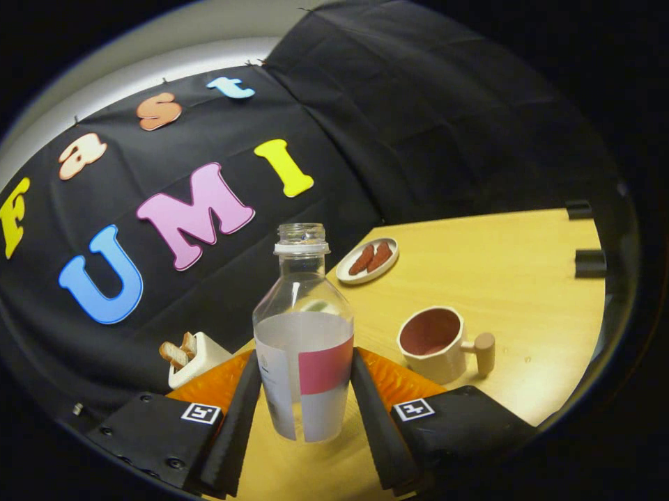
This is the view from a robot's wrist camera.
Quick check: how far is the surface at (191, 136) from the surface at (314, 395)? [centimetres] 96.3
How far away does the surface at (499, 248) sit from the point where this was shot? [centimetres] 40.5
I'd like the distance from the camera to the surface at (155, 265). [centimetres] 53.0
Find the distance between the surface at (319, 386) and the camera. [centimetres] 10.3
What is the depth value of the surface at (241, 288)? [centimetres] 68.9
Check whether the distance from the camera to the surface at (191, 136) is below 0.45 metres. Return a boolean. false
